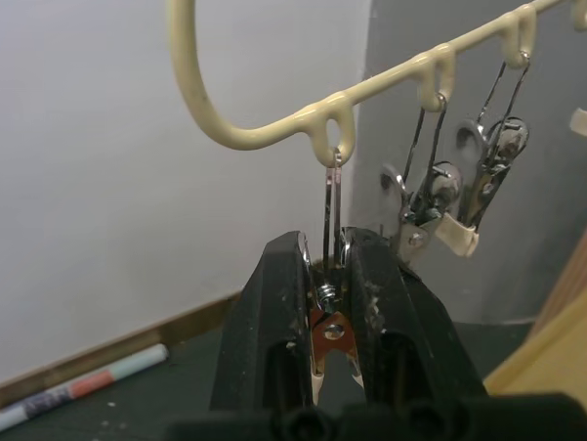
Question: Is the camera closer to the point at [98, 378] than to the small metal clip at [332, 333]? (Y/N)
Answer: N

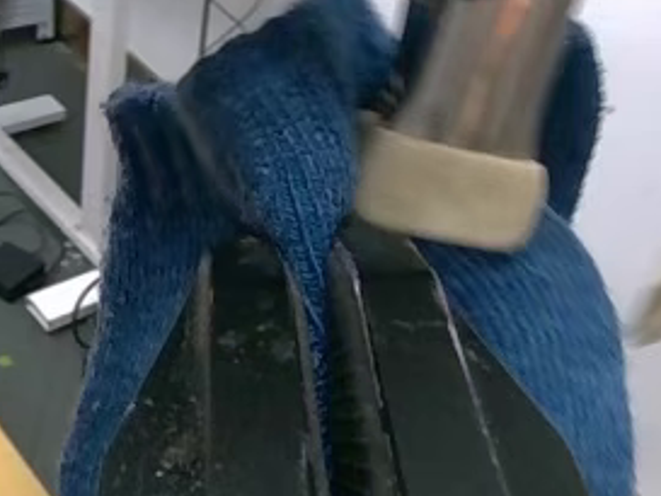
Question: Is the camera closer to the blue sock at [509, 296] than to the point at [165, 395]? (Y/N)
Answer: N

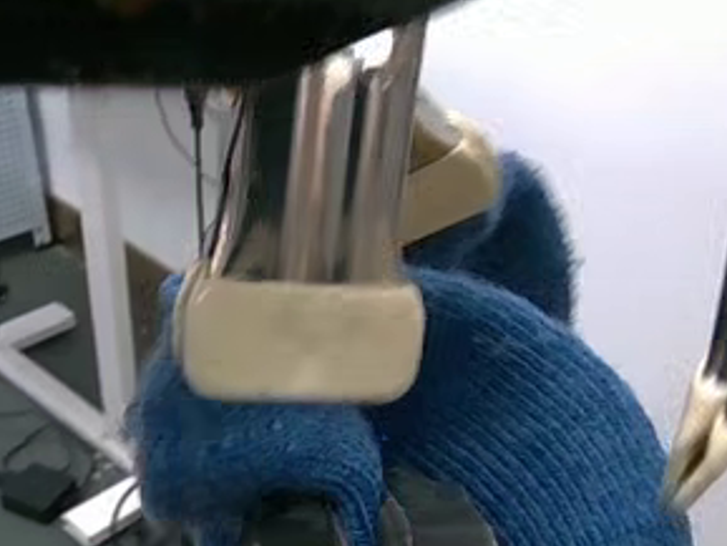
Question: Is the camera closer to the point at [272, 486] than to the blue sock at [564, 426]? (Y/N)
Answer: Y

